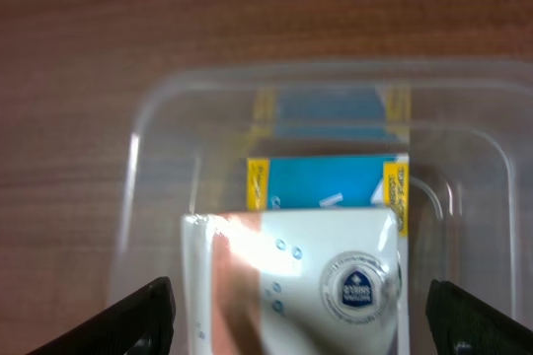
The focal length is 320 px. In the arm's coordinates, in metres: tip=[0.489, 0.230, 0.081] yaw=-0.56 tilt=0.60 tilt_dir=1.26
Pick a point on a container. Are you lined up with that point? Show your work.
Container: pixel (499, 128)
Spot straight below the gripper: (314, 286)
Error right in the picture ≈ 0.093 m
Error up in the picture ≈ 0.075 m
Picture right, in the arm's axes = (cos(yaw), sin(yaw)) = (cos(-0.56), sin(-0.56)) = (0.847, -0.531)
Picture up, in the arm's axes = (-sin(yaw), cos(yaw)) = (0.531, 0.847)
Move = error right × picture right + error up × picture up = 0.093 × (0.847, -0.531) + 0.075 × (0.531, 0.847) = (0.119, 0.014) m
Target = tip + move = (0.489, 0.230) + (0.119, 0.014) = (0.608, 0.244) m
Distance to move = √(0.119² + 0.014²) = 0.120 m
Lined up (within 0.02 m)? 0.120 ≥ 0.02, so no
